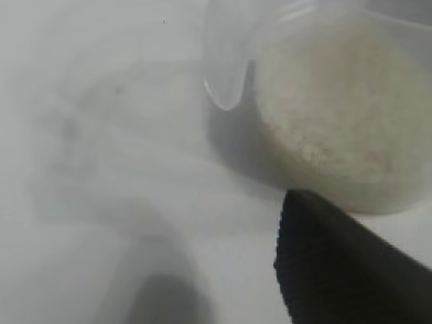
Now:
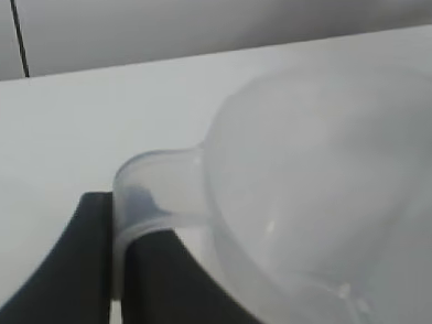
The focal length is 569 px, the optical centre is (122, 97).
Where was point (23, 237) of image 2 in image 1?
out of view
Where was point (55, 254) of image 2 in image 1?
on the gripper
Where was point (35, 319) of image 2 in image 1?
on the gripper
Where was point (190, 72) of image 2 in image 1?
out of view
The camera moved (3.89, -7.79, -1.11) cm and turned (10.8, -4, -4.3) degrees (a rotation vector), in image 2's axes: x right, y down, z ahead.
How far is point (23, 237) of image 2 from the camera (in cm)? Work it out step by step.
Same point in image 1: out of view, so can't triangulate
Depth ≈ 28.4 cm
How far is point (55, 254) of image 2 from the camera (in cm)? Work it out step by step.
Same point in image 1: it moves with the camera, so can't triangulate
Depth ≈ 9.3 cm
